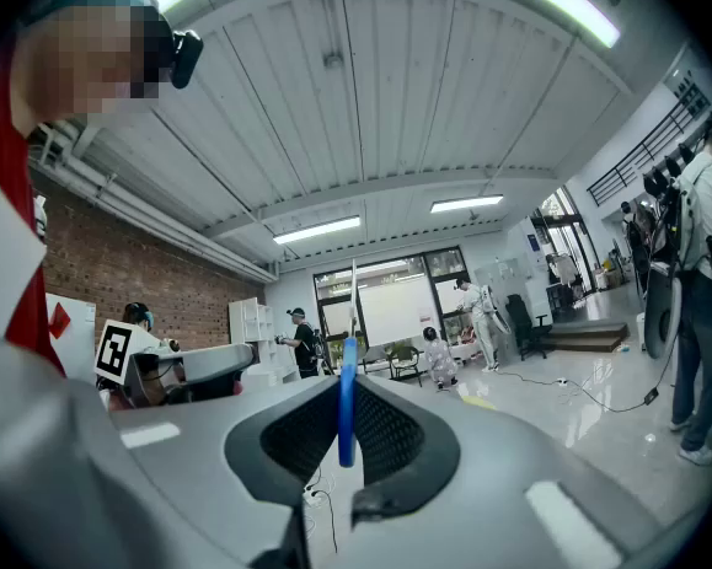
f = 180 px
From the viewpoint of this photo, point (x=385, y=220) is 306.8 centimetres away.
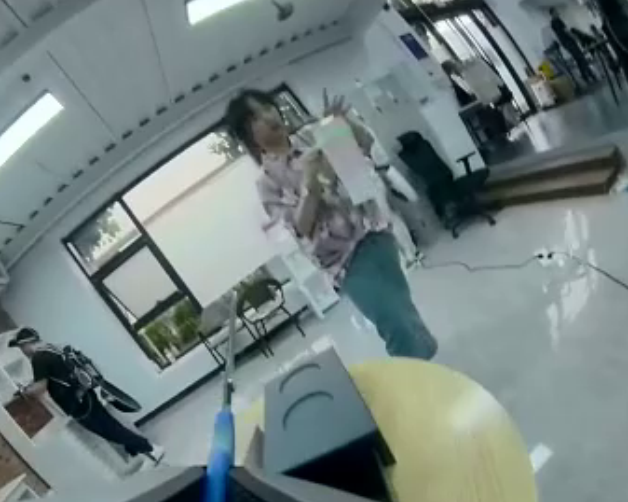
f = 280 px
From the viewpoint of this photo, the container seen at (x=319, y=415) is 31.5 centimetres away.
